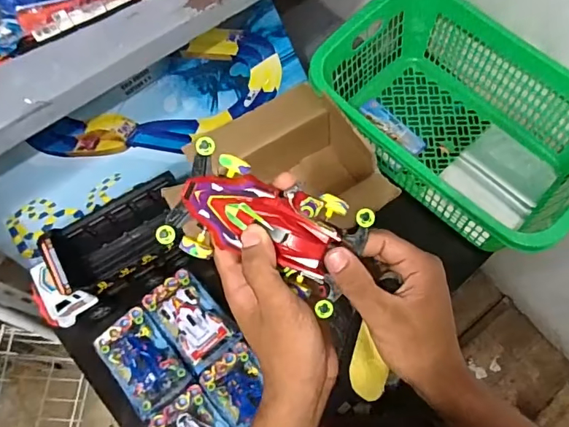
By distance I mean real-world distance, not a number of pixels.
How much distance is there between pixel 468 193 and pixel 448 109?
0.213 metres

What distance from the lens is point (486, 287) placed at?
1.556 metres

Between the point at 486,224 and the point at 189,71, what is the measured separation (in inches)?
25.26

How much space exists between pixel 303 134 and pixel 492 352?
107.1 centimetres

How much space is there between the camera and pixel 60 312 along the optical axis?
2.722ft

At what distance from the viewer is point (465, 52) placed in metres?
0.995

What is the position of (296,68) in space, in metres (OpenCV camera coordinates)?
(0.032, -0.335, 1.086)

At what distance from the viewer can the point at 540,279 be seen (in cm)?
139.2

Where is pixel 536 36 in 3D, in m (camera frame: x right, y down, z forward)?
(0.530, -0.372, 0.924)

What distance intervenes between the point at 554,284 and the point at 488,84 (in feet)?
2.397

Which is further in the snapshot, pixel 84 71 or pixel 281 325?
pixel 84 71

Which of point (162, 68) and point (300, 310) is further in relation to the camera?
point (162, 68)

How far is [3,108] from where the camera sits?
610 mm

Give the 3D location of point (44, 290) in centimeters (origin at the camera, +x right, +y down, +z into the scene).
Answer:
(-39.1, 12.7, 81.3)

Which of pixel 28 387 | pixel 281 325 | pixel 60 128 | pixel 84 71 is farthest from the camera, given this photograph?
pixel 28 387

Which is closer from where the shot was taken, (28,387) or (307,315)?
(307,315)

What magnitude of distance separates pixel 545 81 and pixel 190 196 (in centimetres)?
83.5

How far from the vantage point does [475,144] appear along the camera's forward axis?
3.217 ft

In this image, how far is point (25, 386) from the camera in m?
1.574

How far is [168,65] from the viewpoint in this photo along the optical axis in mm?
928

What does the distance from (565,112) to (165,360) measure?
2.945ft

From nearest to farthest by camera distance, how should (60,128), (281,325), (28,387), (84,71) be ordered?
1. (281,325)
2. (84,71)
3. (60,128)
4. (28,387)

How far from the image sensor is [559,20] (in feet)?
2.892
